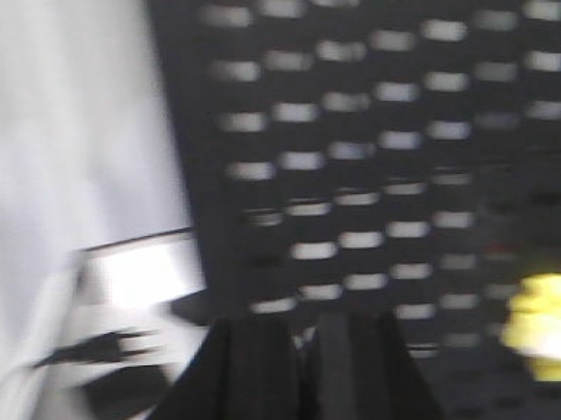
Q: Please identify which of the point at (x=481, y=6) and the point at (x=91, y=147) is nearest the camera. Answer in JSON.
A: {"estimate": "point at (x=481, y=6)"}
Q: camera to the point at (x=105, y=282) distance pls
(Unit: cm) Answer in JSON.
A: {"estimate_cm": 65.7}
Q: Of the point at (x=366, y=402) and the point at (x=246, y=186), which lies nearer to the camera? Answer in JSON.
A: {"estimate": "point at (x=366, y=402)"}
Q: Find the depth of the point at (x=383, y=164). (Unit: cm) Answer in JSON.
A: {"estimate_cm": 23.2}
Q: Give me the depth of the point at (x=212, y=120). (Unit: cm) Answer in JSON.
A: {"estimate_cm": 22.2}
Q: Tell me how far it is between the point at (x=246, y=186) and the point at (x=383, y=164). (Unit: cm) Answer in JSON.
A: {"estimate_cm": 4.5}
